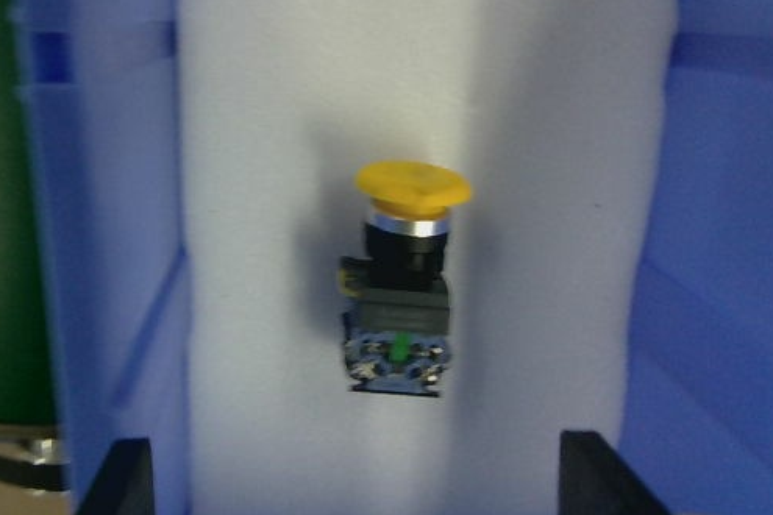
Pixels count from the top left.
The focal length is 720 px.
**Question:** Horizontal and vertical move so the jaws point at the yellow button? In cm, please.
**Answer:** 2.8 right, then 5.0 up

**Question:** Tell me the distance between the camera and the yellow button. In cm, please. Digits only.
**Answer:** 26.4

